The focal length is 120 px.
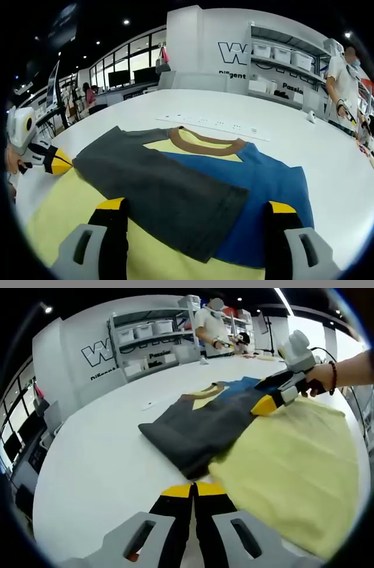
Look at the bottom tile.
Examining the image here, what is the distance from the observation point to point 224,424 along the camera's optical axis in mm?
190

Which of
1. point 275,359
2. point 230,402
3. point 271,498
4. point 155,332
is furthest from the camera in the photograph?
point 155,332

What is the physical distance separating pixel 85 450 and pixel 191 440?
0.820ft

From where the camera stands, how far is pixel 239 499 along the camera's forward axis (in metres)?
0.10

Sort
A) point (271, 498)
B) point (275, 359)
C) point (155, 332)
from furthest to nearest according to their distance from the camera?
1. point (155, 332)
2. point (275, 359)
3. point (271, 498)

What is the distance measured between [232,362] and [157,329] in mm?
1620

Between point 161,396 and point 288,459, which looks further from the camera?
point 161,396

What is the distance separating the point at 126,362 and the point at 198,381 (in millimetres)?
1945

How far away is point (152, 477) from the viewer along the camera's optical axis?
0.458ft

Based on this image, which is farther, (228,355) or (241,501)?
(228,355)

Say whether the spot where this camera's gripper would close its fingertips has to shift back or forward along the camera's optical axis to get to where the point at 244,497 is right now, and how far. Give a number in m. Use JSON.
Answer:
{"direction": "back", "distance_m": 0.027}

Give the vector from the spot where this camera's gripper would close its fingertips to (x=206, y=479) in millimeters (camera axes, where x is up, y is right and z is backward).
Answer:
(-5, 21, -1)

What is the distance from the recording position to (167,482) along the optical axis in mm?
130

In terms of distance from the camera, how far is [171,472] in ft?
0.47

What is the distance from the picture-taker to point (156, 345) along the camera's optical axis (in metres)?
2.20

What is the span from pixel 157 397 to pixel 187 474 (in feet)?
0.96

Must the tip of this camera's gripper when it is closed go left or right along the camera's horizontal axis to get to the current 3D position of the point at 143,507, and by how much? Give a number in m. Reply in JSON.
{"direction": "left", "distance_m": 0.047}

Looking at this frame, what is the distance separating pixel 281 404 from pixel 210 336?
1340mm

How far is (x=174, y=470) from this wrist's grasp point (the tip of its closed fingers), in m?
0.03

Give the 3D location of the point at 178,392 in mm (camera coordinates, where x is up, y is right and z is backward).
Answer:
(106, -32, -363)

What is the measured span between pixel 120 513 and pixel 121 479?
0.165 ft

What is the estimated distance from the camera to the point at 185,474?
13.2cm

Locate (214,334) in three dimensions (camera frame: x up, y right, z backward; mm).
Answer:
(1056, 274, -1075)

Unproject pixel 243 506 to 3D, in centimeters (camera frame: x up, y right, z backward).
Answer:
(-7.3, 5.0, -9.0)

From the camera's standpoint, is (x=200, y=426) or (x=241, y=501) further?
(x=200, y=426)

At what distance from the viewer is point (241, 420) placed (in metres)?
0.19

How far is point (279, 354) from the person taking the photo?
169 mm
